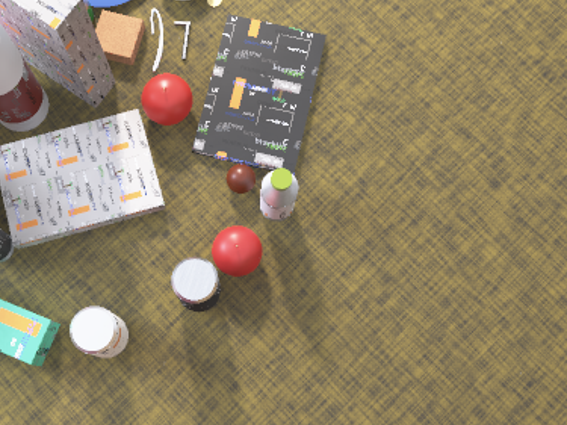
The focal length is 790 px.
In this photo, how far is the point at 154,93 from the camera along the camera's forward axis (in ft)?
3.989

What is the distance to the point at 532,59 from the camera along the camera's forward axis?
1339 millimetres

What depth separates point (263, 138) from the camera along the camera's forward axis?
49.99 inches

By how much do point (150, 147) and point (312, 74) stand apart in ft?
0.948

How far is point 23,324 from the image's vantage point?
1.136 m

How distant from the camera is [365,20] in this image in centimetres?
134.1

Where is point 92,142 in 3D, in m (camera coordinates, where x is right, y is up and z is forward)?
(-0.302, 0.111, 1.238)

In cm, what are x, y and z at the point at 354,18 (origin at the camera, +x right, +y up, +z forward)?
(11.8, 32.5, 134.1)

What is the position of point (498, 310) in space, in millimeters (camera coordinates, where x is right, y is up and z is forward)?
(325, -149, 1241)

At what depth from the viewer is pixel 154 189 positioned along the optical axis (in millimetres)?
1226

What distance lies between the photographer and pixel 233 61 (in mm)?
1297

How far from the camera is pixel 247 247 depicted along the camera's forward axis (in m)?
1.173

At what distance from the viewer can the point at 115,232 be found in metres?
1.238
